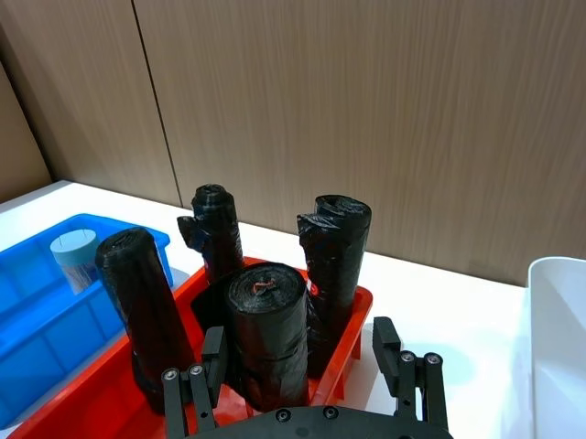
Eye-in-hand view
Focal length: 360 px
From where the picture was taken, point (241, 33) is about 45.4 cm away.
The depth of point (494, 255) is 42.5 cm.
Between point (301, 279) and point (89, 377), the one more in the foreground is point (301, 279).
